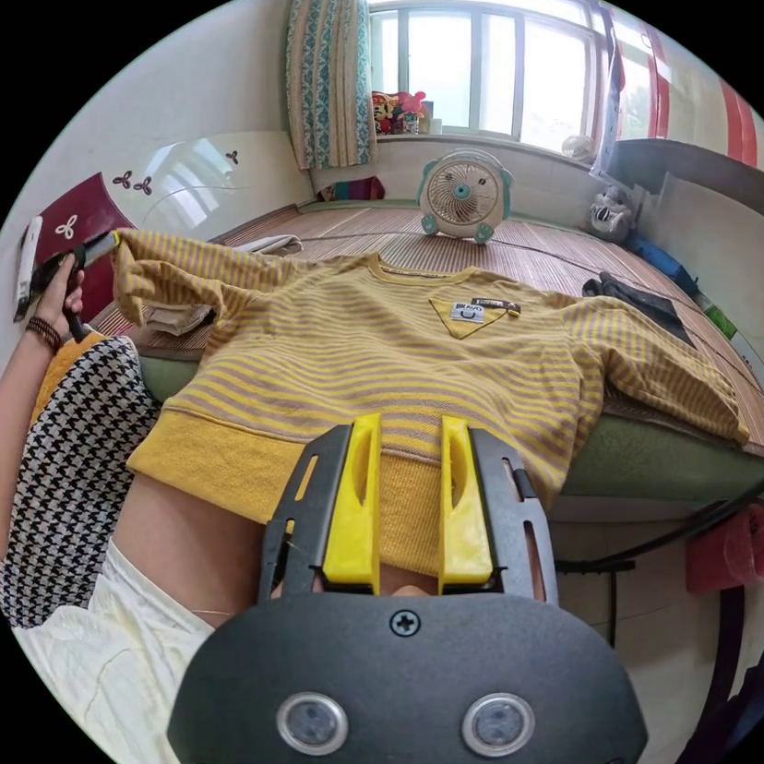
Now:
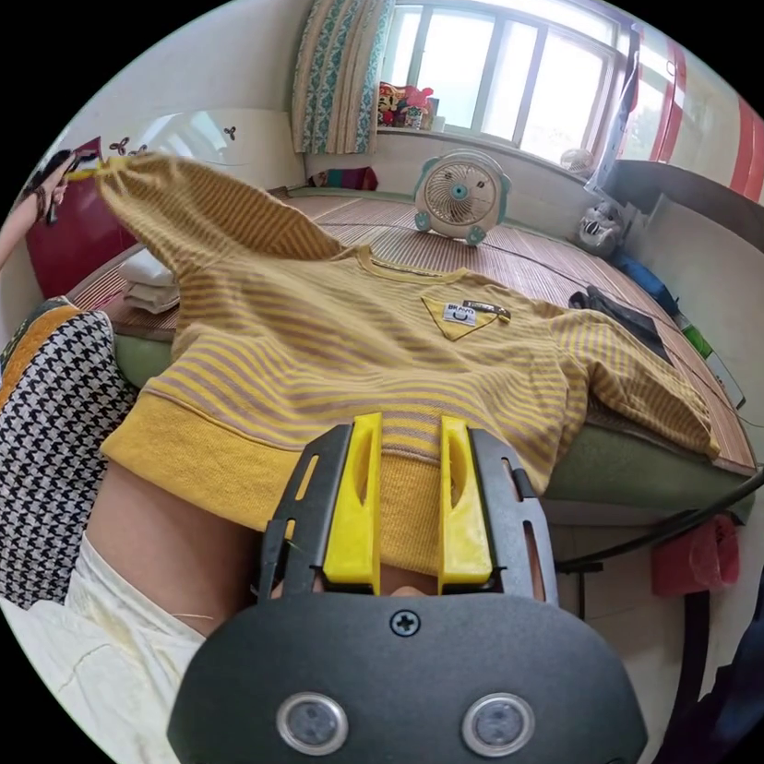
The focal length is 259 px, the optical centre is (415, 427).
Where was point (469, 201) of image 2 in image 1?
[472, 199]
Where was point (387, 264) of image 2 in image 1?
[396, 269]
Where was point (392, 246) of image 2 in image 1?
[401, 252]
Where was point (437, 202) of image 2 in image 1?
[441, 204]
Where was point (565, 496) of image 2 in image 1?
[586, 492]
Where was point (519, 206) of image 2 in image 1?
[525, 199]
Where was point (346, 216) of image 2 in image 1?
[355, 227]
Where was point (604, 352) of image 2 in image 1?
[619, 338]
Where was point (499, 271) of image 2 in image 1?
[509, 266]
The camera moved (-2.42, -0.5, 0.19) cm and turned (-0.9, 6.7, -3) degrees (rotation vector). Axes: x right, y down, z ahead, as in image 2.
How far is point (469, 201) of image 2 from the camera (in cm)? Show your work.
Same point in image 1: (472, 199)
Lens distortion: too large to triangulate
Depth by eye ≈ 62.3 cm
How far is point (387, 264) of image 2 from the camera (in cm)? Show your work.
Same point in image 1: (396, 269)
Lens distortion: too large to triangulate
Depth by eye ≈ 50.9 cm
